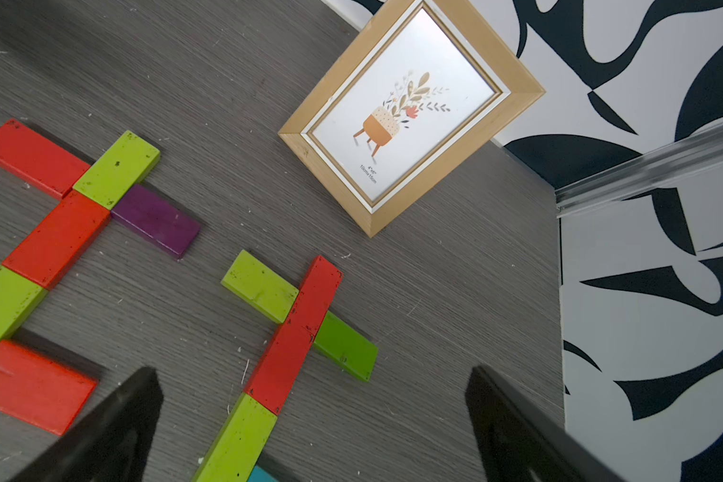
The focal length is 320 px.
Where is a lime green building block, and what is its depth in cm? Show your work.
Pixel: (227, 465)
Endpoints: (217, 436), (256, 459)
Size in pixels = √((256 − 217)² + (459 − 436)²) = 45 px
Actual size ≈ 3.1 cm
Depth = focal length × actual size / size in pixels = 320 × 3.1 / 45 = 22.0 cm
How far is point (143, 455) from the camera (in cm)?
8.4
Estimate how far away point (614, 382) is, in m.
0.40
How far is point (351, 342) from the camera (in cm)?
28.0
